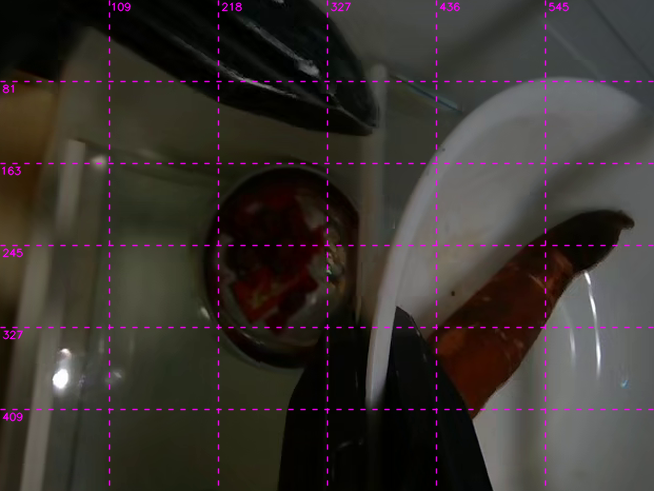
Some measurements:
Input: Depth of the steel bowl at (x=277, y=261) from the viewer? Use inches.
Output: I'd estimate 15.7 inches.
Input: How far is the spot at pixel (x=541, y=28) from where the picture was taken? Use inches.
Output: That's 7.5 inches.
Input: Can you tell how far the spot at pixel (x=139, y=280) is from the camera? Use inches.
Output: Maybe 14.4 inches.
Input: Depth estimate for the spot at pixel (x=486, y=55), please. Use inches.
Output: The camera is 8.3 inches from the spot at pixel (x=486, y=55).
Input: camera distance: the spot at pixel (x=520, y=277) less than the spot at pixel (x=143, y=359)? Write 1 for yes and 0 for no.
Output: 1
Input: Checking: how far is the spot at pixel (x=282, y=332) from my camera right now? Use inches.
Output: The camera is 15.6 inches from the spot at pixel (x=282, y=332).
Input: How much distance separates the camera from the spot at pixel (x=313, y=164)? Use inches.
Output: About 15.1 inches from the camera.
